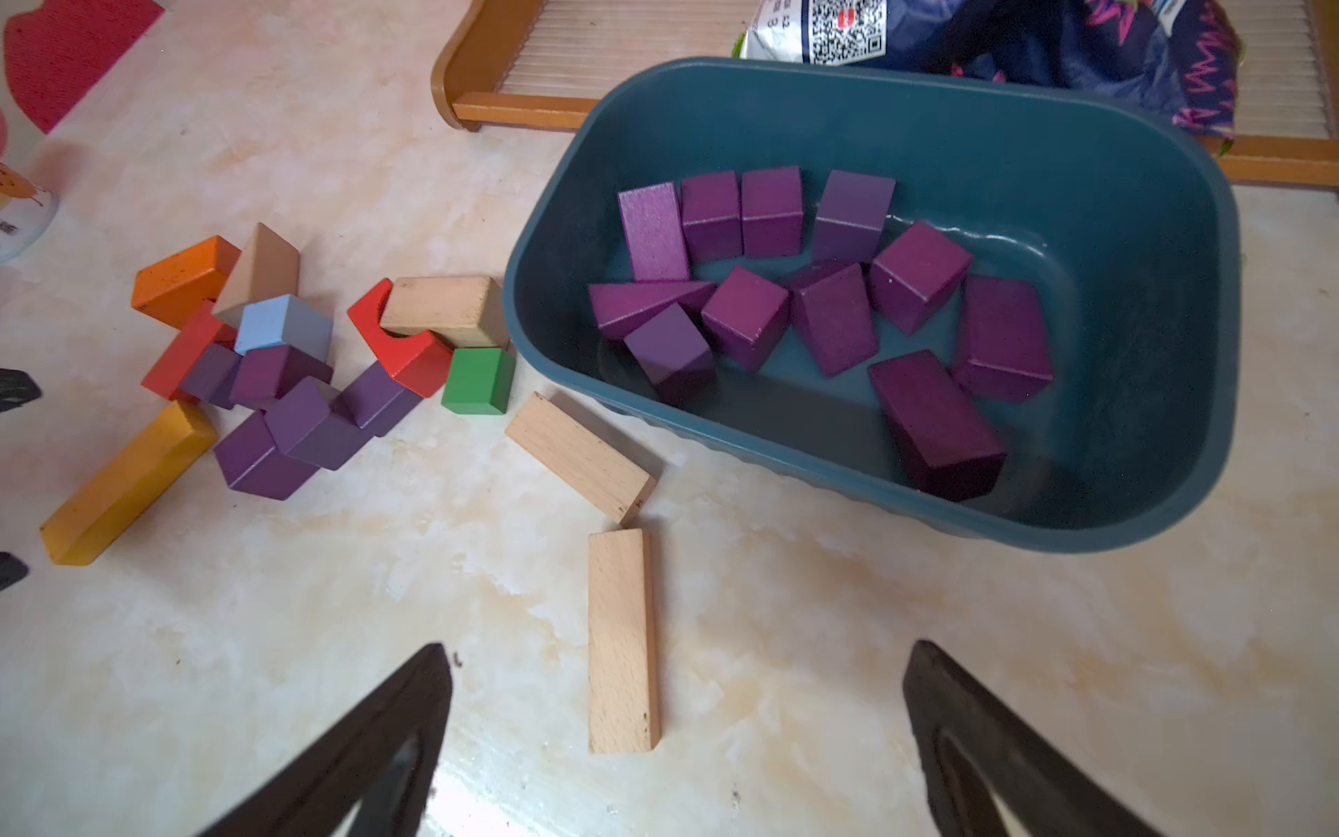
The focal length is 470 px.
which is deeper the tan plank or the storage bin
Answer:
tan plank
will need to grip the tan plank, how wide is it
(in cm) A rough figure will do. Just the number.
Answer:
3
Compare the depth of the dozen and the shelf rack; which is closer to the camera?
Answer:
dozen
